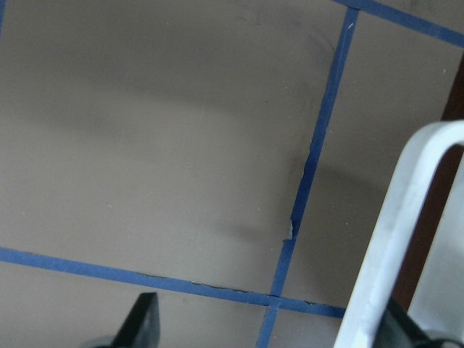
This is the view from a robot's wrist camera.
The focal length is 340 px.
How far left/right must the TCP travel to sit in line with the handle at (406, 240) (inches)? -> right 2.4 inches
